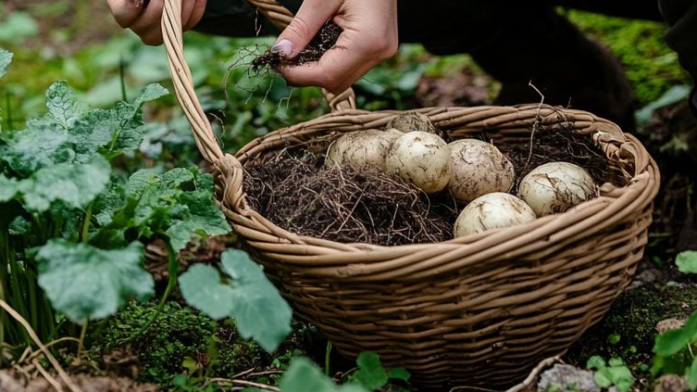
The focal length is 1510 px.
Operator: Between the wicker basket located at [441, 279] and the white root vegetable located at [492, 214], who has larger size in reality?
Robot: wicker basket
Operator: What's the physical length of the woven basket rim located at [469, 245] in inches? Digits only.
Robot: 11.6
Operator: what is distance of the brown leather boot located at [562, 72] to the camera
Answer in inches. Digits only.
Robot: 57.4
